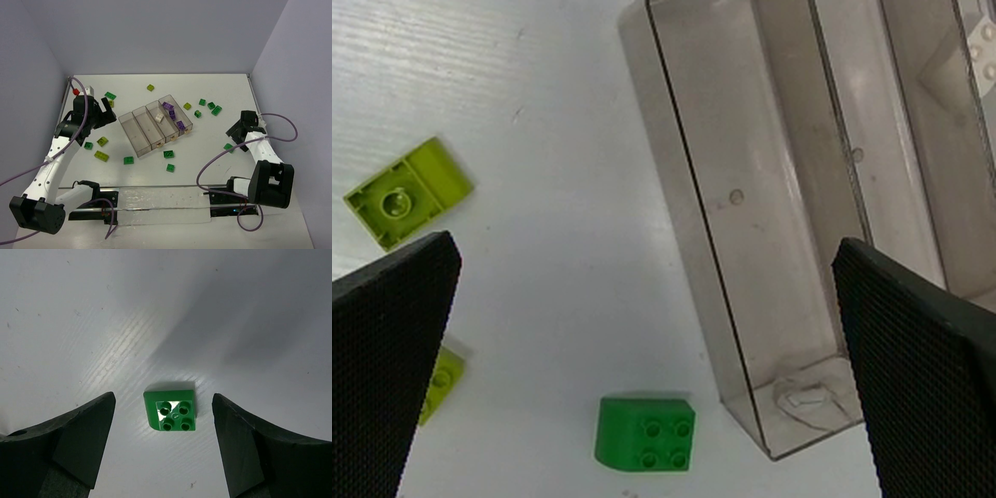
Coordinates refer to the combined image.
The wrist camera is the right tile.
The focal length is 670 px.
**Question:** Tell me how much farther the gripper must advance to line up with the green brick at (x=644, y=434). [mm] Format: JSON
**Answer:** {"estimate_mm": 28}

